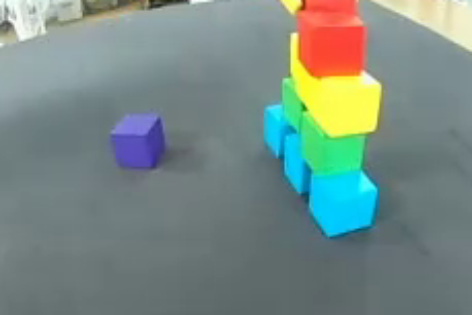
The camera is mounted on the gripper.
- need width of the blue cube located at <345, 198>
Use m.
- ~0.040 m
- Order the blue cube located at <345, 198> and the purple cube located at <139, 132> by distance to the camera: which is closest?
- the blue cube
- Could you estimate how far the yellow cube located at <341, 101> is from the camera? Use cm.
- ~22.0 cm
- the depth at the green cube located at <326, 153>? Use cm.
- ~24.1 cm
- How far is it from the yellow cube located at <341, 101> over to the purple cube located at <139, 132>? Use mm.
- ~151 mm
